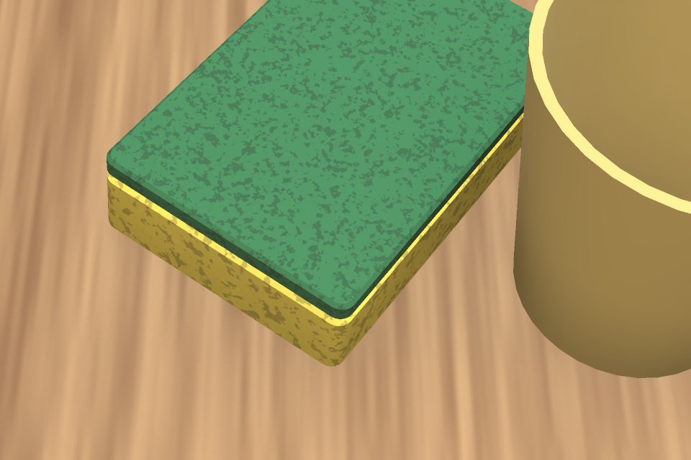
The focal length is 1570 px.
the sponge near <325, 156> distance from viewpoint (cm): 38.3
depth at the point at <567, 199> (cm): 33.9
sensor-to-point at <206, 272> distance (cm): 38.3
the point at <244, 217> depth (from camera) (cm): 37.0
